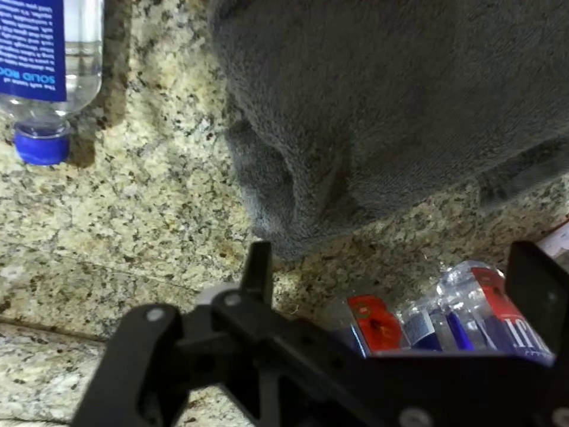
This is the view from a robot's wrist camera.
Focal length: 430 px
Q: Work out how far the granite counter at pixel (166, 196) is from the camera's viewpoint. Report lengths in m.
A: Maybe 0.364 meters.
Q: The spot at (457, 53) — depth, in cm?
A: I'd say 26.6 centimeters.
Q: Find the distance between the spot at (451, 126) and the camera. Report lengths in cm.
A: 26.4 centimeters from the camera.
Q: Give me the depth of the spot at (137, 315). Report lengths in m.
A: Depth: 0.108 meters.
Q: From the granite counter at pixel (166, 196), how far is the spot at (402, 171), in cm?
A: About 19.8 centimeters apart.
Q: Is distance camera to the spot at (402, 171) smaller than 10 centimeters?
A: no
